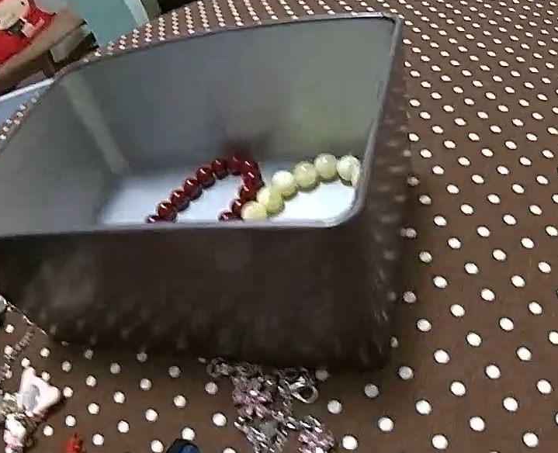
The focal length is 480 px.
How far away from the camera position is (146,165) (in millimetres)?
229

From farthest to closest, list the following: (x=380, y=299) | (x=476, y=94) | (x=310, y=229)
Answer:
1. (x=476, y=94)
2. (x=380, y=299)
3. (x=310, y=229)

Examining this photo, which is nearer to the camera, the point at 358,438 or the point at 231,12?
the point at 358,438

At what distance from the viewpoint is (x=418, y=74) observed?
0.236 metres

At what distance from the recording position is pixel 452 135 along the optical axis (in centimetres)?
19.8

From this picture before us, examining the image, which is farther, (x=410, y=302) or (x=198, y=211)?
(x=198, y=211)

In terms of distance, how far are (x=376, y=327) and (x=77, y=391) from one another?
0.116 m

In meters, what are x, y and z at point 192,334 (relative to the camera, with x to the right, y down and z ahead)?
(-0.027, 0.032, 0.144)

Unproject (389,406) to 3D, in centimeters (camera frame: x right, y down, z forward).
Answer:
(3.1, 5.2, 12.9)

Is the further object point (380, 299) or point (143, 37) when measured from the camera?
point (143, 37)

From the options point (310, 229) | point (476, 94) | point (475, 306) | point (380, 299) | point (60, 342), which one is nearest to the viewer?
point (310, 229)

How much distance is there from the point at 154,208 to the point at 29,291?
3.00 inches

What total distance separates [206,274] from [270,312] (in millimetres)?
20

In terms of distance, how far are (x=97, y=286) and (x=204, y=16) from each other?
0.297 meters

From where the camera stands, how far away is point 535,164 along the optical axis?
17.5 cm

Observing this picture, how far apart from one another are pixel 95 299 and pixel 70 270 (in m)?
0.015

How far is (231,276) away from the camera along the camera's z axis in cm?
11.2

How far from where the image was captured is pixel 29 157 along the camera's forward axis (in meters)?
0.175

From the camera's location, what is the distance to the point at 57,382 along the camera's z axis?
0.554ft

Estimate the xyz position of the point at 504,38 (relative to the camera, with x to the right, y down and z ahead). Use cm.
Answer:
(12.4, -11.7, 24.6)

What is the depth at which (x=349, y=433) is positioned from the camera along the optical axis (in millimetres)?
127

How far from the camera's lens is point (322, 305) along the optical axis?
11.3cm

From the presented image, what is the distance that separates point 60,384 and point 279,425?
3.70 inches
